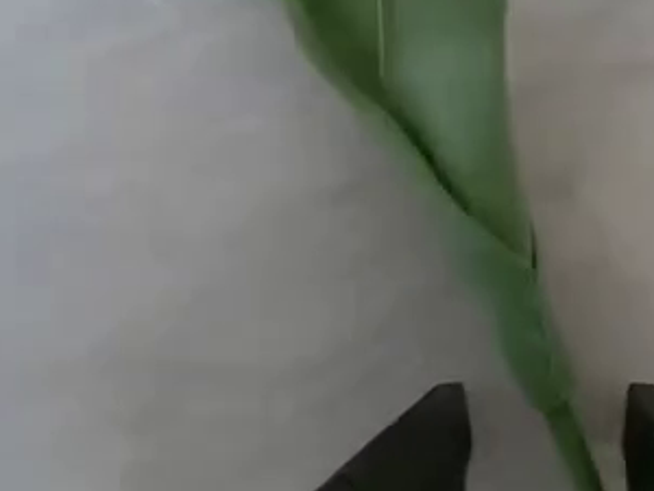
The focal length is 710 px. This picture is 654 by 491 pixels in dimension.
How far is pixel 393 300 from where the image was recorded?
0.11m

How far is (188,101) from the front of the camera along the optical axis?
121 mm

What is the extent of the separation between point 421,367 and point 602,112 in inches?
2.01

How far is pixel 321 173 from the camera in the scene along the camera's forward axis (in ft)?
0.38

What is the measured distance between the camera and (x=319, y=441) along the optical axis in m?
0.11

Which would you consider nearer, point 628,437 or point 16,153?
point 628,437

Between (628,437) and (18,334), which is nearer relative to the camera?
(628,437)

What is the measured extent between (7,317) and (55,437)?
20 millimetres

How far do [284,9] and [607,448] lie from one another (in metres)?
0.09

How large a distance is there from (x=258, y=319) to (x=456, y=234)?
0.113ft

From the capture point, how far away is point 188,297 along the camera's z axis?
11.8cm

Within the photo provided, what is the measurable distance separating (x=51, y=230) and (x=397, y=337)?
5.7cm

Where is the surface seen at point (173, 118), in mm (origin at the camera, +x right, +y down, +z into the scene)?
(-23, -20, 121)

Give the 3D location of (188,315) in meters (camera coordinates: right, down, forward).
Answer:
(-0.021, 0.011, 0.118)

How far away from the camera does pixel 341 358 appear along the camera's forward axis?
11.4 centimetres

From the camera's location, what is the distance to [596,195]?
0.11 m

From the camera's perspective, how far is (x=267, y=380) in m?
0.12

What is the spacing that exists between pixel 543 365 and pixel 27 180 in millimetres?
87

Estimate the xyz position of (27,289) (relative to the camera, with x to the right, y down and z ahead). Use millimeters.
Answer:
(-46, 7, 123)

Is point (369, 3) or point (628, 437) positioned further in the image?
point (369, 3)

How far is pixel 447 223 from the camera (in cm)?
11.2
